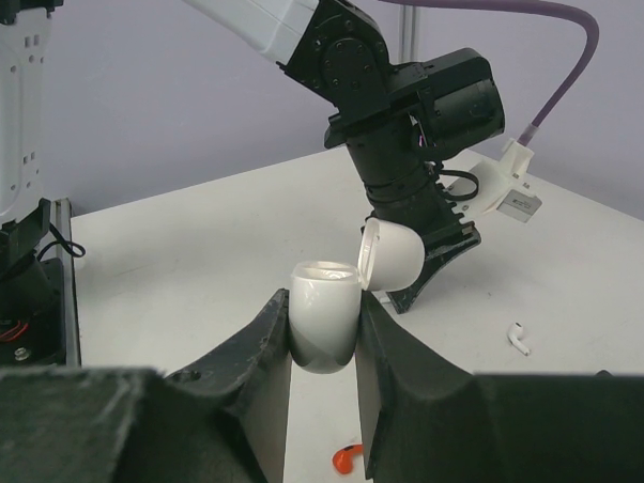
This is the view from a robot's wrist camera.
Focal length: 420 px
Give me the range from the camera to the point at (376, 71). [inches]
About 11.3 in.
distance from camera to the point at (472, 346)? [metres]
About 0.397 m.
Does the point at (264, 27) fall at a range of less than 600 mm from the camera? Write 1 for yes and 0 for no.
1
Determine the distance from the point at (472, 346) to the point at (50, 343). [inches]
About 16.7 in.
